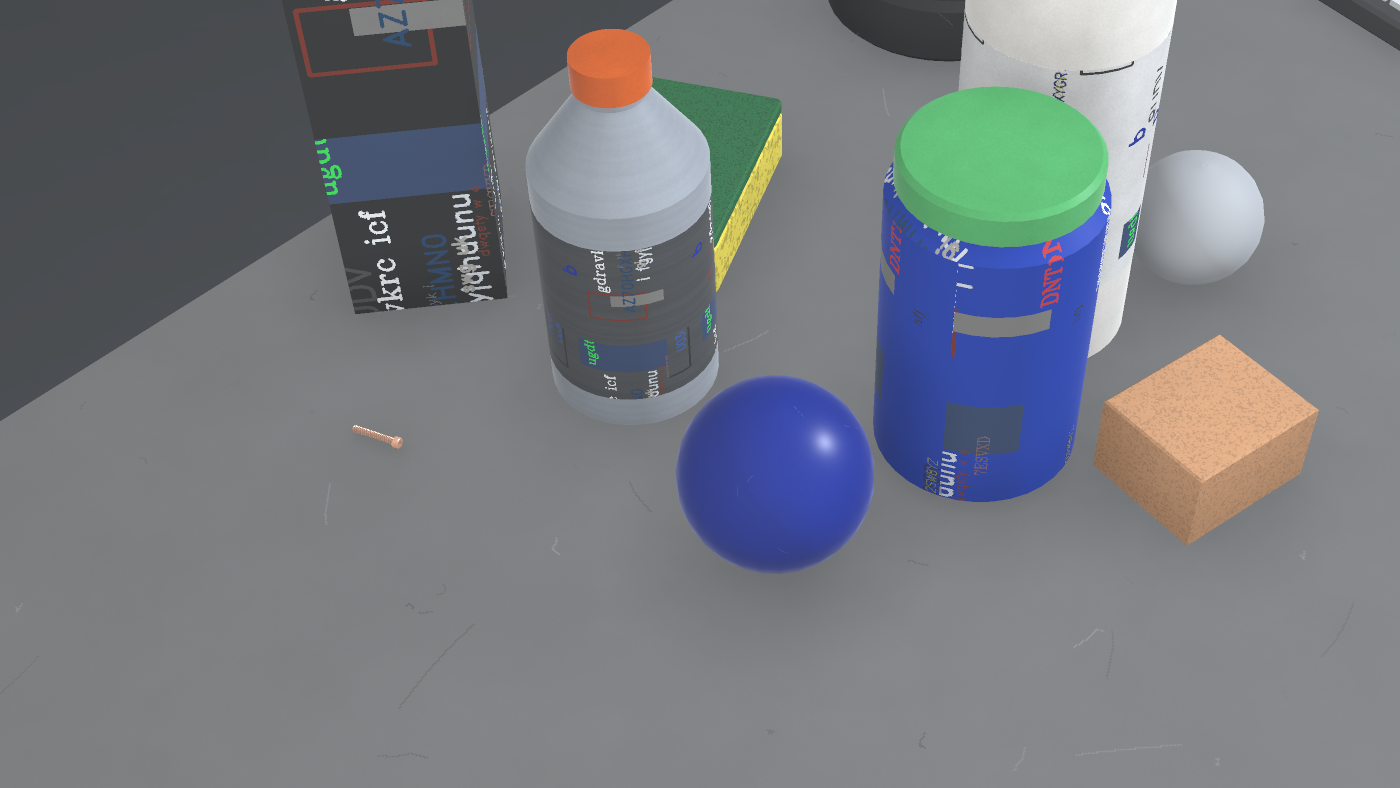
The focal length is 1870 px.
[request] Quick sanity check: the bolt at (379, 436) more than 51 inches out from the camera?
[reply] nope
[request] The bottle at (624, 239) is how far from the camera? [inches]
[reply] The estimated depth of the bottle at (624, 239) from the camera is 27 inches.
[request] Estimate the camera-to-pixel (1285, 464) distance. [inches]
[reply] In camera coordinates, pixel (1285, 464) has a depth of 28 inches.
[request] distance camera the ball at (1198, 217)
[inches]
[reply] Looking through the camera, the ball at (1198, 217) is about 30 inches away.
